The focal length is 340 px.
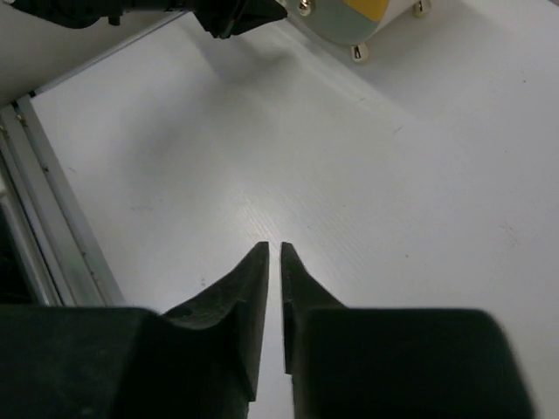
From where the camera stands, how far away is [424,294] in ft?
1.15

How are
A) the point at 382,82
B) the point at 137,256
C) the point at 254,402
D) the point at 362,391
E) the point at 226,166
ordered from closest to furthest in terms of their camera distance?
the point at 362,391
the point at 254,402
the point at 137,256
the point at 226,166
the point at 382,82

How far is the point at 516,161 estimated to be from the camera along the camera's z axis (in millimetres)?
399

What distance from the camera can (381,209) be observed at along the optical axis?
0.39 m

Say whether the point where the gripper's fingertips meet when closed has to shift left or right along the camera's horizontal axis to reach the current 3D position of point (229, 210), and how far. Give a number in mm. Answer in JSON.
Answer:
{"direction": "left", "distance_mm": 63}

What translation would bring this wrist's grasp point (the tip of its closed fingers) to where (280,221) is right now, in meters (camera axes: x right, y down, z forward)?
(-0.002, -0.003, 0.247)

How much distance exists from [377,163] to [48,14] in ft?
1.13

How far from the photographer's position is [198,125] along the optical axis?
1.506ft

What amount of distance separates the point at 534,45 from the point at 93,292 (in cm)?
64.6

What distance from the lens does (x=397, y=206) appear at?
1.280 feet

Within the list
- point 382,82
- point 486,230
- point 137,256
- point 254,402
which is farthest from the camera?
point 382,82

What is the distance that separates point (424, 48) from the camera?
0.48 metres

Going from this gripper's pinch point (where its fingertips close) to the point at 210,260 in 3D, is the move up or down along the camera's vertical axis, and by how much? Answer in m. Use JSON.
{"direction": "down", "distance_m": 0.041}

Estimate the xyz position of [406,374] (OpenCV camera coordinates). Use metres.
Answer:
(0.011, 0.015, 0.030)

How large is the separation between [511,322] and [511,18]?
424 millimetres

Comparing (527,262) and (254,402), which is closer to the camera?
(254,402)

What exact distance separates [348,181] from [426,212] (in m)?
0.10

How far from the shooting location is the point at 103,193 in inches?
17.00

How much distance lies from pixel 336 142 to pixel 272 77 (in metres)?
0.14

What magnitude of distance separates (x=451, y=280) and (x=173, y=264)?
0.989ft

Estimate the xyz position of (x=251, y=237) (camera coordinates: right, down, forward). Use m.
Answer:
(-0.040, 0.035, 0.391)

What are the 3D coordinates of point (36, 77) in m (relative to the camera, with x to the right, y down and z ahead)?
(-0.395, -0.205, 0.533)

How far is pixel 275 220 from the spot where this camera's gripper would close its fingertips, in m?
0.25

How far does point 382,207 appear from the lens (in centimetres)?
39.1

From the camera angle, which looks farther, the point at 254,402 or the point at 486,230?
the point at 486,230

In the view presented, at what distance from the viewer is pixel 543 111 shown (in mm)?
422
